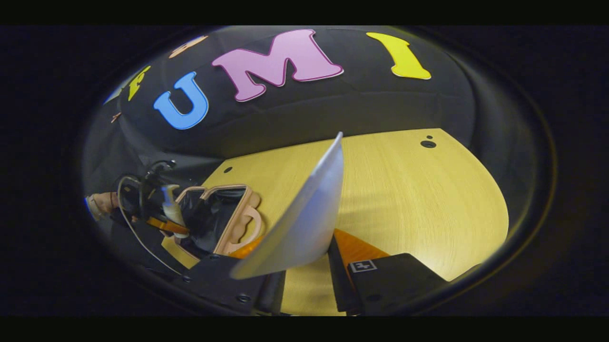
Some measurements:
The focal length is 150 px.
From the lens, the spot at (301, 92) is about 14.8 inches away.
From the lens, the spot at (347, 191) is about 12.5 inches away.
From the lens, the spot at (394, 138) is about 16.1 inches away.
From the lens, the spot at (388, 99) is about 13.4 inches away.
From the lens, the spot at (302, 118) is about 18.5 inches away.
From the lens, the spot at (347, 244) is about 4.3 inches away.
